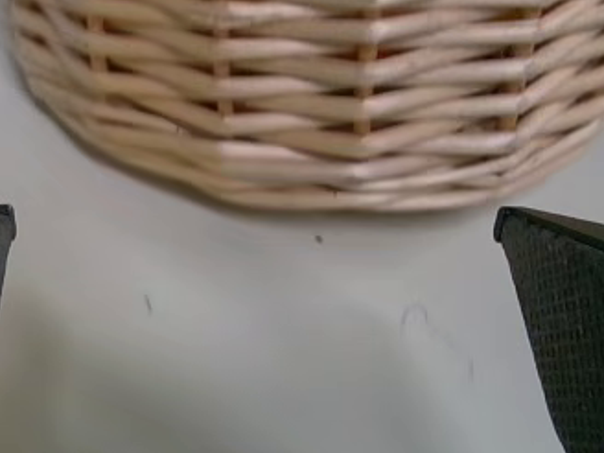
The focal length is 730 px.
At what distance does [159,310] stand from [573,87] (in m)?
0.11

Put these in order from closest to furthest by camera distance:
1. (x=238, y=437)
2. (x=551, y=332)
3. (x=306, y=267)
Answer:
(x=551, y=332) → (x=238, y=437) → (x=306, y=267)

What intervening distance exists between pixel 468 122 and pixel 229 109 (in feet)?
0.18

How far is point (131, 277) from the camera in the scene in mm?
167

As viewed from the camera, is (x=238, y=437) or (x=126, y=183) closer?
(x=238, y=437)

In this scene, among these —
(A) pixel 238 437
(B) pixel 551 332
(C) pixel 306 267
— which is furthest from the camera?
(C) pixel 306 267

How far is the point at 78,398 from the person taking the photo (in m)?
0.14

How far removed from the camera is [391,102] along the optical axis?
15.8cm

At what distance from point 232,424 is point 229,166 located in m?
0.06

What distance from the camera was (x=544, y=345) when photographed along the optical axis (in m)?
0.10

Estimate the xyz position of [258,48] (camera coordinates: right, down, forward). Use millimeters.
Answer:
(-9, -37, 149)

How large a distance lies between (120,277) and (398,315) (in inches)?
2.54

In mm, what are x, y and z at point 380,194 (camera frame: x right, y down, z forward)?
(18, -8, 175)

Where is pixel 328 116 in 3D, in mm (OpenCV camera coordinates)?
(5, -24, 159)

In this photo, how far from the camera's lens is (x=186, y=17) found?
14.6 cm

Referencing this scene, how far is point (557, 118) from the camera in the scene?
185 millimetres

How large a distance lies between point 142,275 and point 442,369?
7.0cm

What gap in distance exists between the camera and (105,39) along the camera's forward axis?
0.16m

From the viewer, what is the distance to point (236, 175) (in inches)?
6.67

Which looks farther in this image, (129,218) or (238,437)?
(129,218)

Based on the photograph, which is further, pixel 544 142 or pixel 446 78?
pixel 544 142

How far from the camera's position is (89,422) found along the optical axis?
14.0 centimetres
